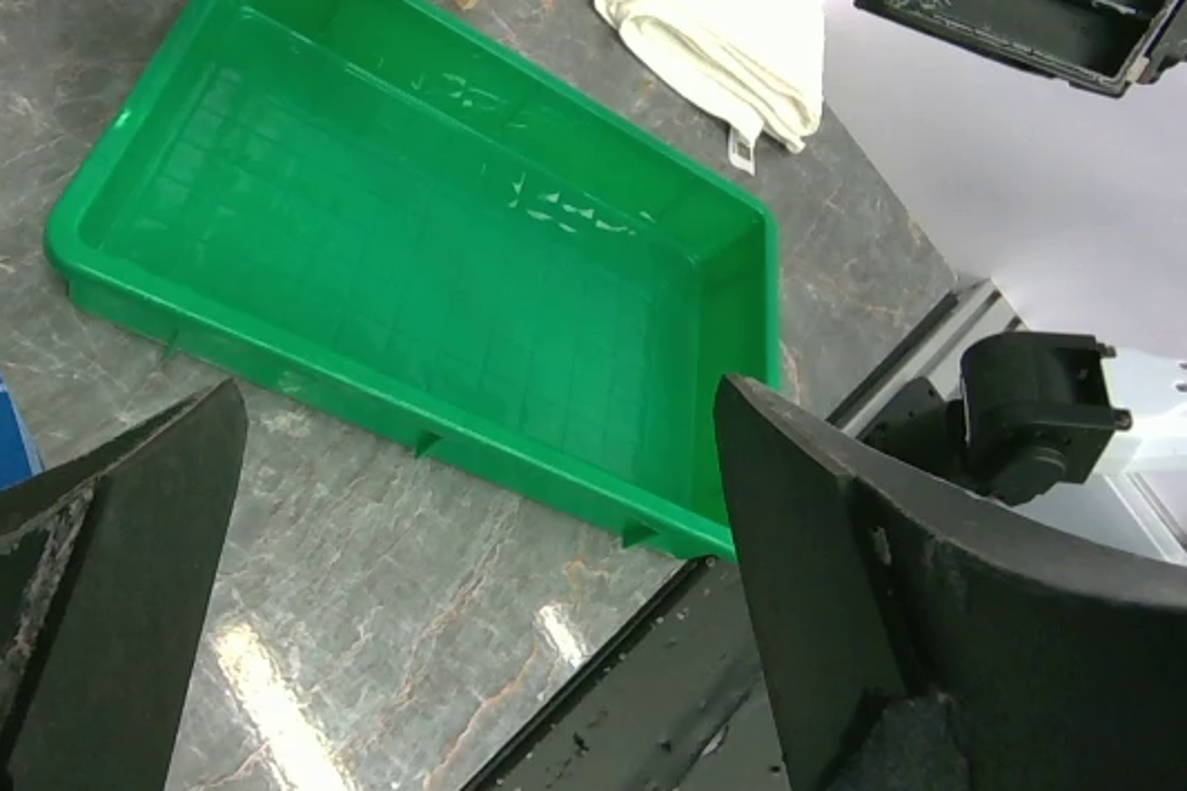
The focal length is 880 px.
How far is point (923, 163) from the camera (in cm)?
82.1
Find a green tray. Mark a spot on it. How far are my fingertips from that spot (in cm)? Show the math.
Where the fingertips would meet: at (477, 397), depth ≈ 14.9 cm
Green tray: at (337, 197), depth ≈ 47.6 cm
Forward = object depth - fingertip depth = 47.6 - 14.9 = 32.7 cm
Right of the fingertips ≈ -8.0 cm
Down from the fingertips ≈ -6.8 cm
Total distance = sqrt(forward^2 + right^2 + down^2) = sqrt(32.7^2 + (-8.0)^2 + (-6.8)^2) = 34.3 cm
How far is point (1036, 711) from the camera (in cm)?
6.1
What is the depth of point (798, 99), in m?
0.71
